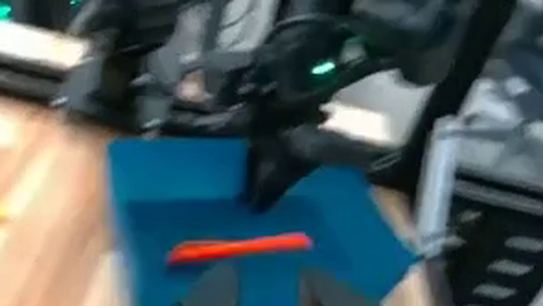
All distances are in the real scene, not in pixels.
the spot at pixel (223, 76) ↔ the spot at pixel (433, 21) distance: 22 centimetres
estimated 3D distance, the spot at pixel (190, 96) to the spot at pixel (523, 70): 194 centimetres
the spot at pixel (523, 70) camera distance: 233 centimetres
distance from camera to the spot at pixel (433, 21): 50 centimetres
the spot at pixel (190, 96) camera distance: 71 centimetres
estimated 3D distance, the spot at pixel (11, 179) to the spot at pixel (267, 174): 26 centimetres
